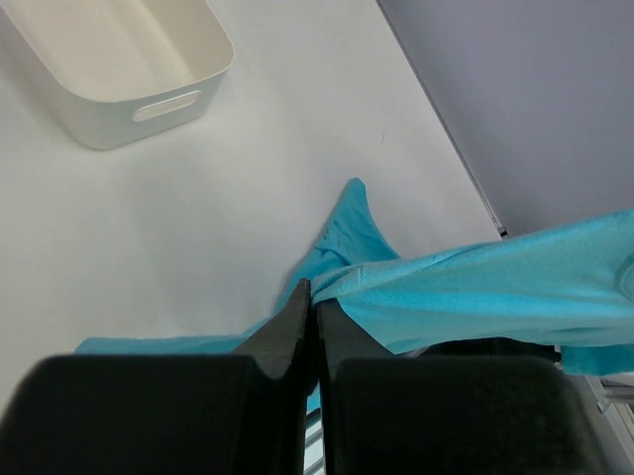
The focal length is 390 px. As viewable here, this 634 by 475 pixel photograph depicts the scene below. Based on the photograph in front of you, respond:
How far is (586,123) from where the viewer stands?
2.180 ft

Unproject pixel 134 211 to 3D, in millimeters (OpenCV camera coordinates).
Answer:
(-221, -36, 461)

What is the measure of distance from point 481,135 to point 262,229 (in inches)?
21.89

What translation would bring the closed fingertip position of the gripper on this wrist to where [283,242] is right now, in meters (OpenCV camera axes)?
(-0.046, -0.017, 0.391)

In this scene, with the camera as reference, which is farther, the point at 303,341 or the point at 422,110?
the point at 422,110

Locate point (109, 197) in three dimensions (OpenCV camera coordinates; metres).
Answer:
(-0.247, -0.052, 0.453)

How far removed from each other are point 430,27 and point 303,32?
0.317 m

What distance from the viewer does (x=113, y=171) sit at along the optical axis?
0.464 meters

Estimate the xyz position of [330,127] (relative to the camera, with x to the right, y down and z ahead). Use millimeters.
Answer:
(20, -191, 647)

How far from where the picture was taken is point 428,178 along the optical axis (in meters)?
0.720

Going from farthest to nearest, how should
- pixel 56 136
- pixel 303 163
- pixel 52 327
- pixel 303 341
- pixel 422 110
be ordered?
pixel 422 110 → pixel 303 163 → pixel 56 136 → pixel 52 327 → pixel 303 341

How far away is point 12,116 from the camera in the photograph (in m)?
0.432

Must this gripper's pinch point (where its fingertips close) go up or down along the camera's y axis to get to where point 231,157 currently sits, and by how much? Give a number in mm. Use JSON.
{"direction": "up", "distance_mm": 137}

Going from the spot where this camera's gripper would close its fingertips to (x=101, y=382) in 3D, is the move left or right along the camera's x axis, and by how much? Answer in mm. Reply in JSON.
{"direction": "left", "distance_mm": 17}

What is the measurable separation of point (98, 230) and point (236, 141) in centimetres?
22.1

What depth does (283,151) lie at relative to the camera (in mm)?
587

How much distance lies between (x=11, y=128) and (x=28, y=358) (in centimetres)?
25.5

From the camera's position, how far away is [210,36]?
0.481 meters

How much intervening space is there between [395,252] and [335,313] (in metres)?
0.518

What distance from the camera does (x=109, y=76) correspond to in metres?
0.496

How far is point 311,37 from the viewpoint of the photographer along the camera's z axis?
0.693 m

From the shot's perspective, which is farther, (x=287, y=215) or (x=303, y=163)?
(x=303, y=163)

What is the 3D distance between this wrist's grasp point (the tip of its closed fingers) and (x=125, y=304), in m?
0.353

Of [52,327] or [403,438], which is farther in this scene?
[52,327]

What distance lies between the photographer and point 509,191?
81.4 cm

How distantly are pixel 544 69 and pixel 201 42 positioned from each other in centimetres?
59.3

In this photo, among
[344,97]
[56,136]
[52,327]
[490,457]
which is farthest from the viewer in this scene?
[344,97]
